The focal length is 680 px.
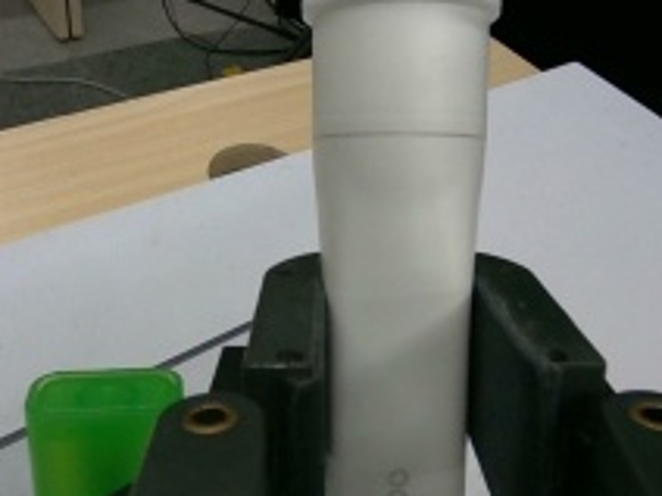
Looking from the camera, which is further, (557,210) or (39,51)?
(39,51)

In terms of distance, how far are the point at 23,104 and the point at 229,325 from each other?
1.297 meters

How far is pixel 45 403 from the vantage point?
0.351 ft

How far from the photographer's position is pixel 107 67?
1.514 m

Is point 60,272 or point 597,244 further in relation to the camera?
point 597,244

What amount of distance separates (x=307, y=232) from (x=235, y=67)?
1367mm

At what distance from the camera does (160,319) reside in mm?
258

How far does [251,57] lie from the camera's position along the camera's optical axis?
162.9 cm

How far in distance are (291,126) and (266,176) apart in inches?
3.09

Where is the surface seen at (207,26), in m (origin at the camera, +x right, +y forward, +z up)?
(-0.305, 1.695, 0.550)

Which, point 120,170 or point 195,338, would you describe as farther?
point 120,170

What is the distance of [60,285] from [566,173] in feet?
0.860

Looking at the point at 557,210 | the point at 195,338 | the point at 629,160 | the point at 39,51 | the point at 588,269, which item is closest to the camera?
the point at 195,338

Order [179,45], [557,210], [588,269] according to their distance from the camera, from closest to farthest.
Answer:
[588,269] → [557,210] → [179,45]

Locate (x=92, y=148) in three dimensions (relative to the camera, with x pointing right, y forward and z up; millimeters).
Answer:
(-124, 353, 52)

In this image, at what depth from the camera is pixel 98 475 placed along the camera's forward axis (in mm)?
109

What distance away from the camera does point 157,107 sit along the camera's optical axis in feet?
1.269

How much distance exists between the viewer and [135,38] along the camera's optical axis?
161.1cm

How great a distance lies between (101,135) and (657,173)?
30.8cm

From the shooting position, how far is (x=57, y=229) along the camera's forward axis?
0.925 feet

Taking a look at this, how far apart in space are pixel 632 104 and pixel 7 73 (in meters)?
1.364

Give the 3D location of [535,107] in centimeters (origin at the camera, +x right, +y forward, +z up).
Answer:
(12.4, 41.2, 8.5)

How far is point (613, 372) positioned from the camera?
276mm
